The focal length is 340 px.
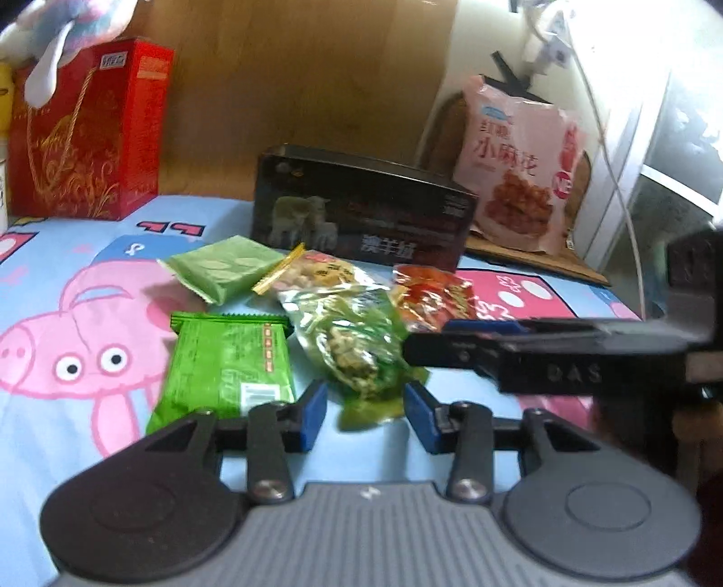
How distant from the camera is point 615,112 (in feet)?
1.503

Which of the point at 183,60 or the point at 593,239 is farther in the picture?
the point at 593,239

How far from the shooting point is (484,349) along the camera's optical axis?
0.138m

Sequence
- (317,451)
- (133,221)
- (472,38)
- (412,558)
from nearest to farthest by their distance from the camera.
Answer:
(412,558)
(317,451)
(133,221)
(472,38)

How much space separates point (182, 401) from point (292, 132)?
37.9cm

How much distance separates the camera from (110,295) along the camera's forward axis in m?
0.175

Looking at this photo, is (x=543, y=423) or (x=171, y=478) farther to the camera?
(x=543, y=423)

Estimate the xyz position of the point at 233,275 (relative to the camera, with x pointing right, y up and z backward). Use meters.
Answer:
(-0.083, 0.021, -0.193)

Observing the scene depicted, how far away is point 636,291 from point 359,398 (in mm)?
656

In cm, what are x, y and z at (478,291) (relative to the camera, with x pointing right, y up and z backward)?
(10.3, 1.8, -30.7)

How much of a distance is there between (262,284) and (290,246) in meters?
0.088

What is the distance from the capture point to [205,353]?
140 millimetres

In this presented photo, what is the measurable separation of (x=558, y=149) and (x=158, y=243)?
0.512m

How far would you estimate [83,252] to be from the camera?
20.4 cm

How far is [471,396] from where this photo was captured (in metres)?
0.187

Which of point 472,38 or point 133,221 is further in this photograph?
point 472,38

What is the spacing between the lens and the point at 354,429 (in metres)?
0.150

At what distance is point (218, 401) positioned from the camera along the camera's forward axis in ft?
0.401

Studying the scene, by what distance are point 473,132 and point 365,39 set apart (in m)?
0.191

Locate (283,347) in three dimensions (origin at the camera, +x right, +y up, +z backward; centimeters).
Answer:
(-4.2, -1.8, -15.8)

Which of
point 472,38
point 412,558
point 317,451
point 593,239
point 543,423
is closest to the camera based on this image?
point 412,558

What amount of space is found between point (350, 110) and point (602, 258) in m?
0.573

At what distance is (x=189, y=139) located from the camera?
351 millimetres
